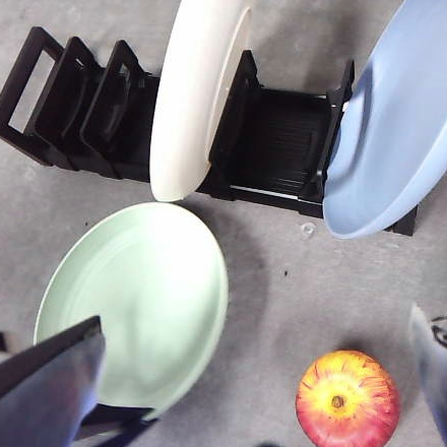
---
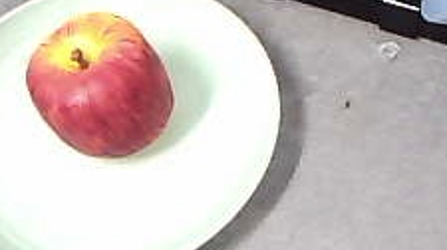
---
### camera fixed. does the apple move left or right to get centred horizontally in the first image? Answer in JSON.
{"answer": "left"}

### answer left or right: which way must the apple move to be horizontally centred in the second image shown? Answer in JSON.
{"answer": "right"}

